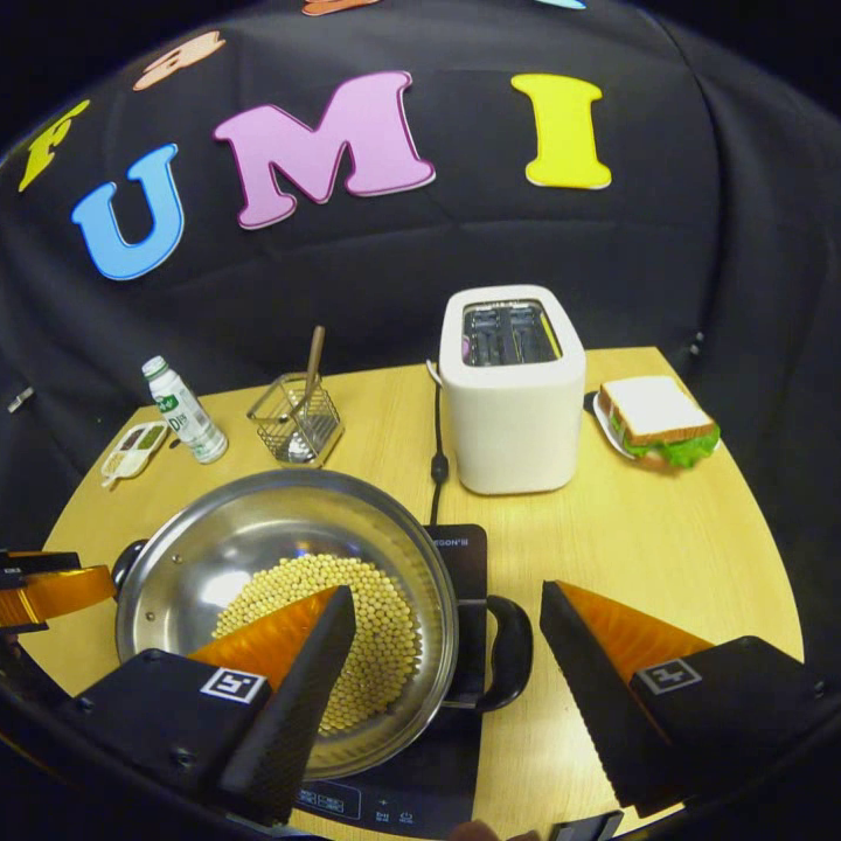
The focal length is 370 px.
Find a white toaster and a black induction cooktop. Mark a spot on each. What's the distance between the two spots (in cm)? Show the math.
White toaster: at (509, 391), depth: about 27.4 cm
Black induction cooktop: at (458, 549), depth: about 28.8 cm
Difference in the image plane: about 14.7 cm
Depth difference = 28.8 - 27.4 = 1.4 cm
Distance = sqrt(difference in the image plane^2 + depth difference^2) = sqrt(14.7^2 + 1.4^2) = 14.8 cm
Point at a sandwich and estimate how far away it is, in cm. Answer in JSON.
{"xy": [658, 421], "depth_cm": 34.5}
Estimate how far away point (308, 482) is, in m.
0.253
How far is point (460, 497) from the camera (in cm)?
37.2
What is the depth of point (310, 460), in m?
0.421
